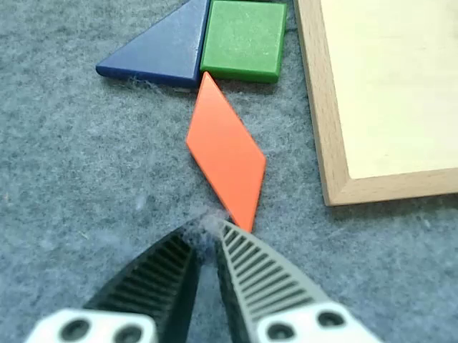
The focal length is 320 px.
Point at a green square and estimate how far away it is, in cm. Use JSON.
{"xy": [243, 39], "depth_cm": 14.0}
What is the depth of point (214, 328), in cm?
13.0
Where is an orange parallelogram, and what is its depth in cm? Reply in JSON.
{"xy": [227, 161], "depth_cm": 13.1}
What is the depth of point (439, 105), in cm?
13.7
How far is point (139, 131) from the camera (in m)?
0.14
